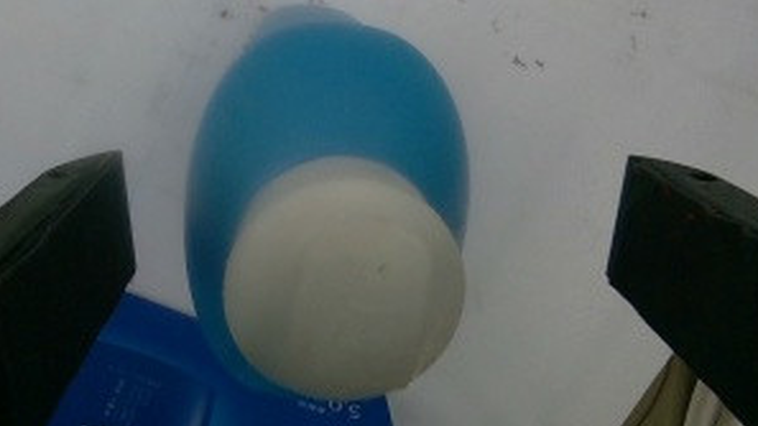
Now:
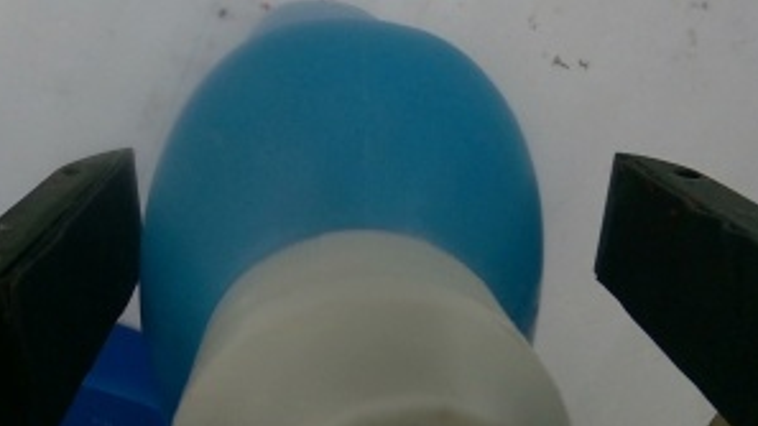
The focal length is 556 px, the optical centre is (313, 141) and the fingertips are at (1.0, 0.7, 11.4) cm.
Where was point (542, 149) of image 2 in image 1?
[503, 139]
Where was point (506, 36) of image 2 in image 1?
[472, 39]
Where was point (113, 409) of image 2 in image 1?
[125, 360]
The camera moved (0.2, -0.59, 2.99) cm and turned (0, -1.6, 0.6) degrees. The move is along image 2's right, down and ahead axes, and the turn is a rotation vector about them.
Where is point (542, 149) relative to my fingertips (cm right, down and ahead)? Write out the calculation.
In image 1: (503, 139)
Lens distortion: small
Without the rotation = (503, 139) rotated by (0, 1.6, -0.6) degrees = (520, 137)
Disparity in x = 520 - 542 = -22 px
Pixels from centre = 520 - 313 = 207 px
Depth = (focal length * move right - pixels from centre * move ahead) / disparity = (556 * 0.2 - 207 * 2.99) / (-22) = (111.2 - 618.93) / (-22) = -507.73 / (-22) = 23.1 cm
Right of the camera = (x - centre x) * depth / focal length = (542 - 313) * 23.1 / 556 = 9.5 cm
Down from the camera = (y - centre y) * depth / focal length = (149 - 141) * 23.1 / 556 = 0.3 cm
Offset = (right, down, depth) - fingertips = (9.5, 0.3, 23.1) - (1.0, 0.7, 11.4) = (8.5, -0.4, 11.7) cm
Would the fingertips close on that exact spot? no
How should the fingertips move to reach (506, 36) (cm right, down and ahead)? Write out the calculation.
In image 1: (472, 39)
Lens distortion: small
Without the rotation = (472, 39) rotated by (0, 1.6, -0.6) degrees = (488, 36)
Disparity in x = 488 - 506 = -18 px
Pixels from centre = 488 - 313 = 175 px
Depth = (focal length * move right - pixels from centre * move ahead) / disparity = (556 * 0.2 - 175 * 2.99) / (-18) = (111.2 - 523.25) / (-18) = -412.05 / (-18) = 22.9 cm
Right of the camera = (x - centre x) * depth / focal length = (506 - 313) * 22.9 / 556 = 7.9 cm
Down from the camera = (y - centre y) * depth / focal length = (36 - 141) * 22.9 / 556 = -4.3 cm
Offset = (right, down, depth) - fingertips = (7.9, -4.3, 22.9) - (1.0, 0.7, 11.4) = (6.9, -5.0, 11.5) cm
Would the fingertips close on that exact spot? no
